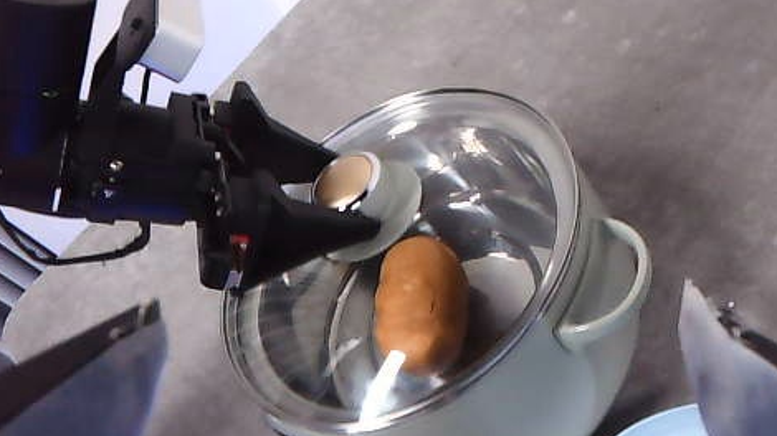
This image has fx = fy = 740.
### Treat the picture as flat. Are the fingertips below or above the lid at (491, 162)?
Below

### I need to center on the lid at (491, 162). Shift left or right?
Right

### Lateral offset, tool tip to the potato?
Left by 4 mm

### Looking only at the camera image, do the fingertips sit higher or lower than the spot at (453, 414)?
Higher

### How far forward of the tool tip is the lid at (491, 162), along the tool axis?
351 mm

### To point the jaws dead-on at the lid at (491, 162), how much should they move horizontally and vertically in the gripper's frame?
Right by 42 mm; down by 99 mm

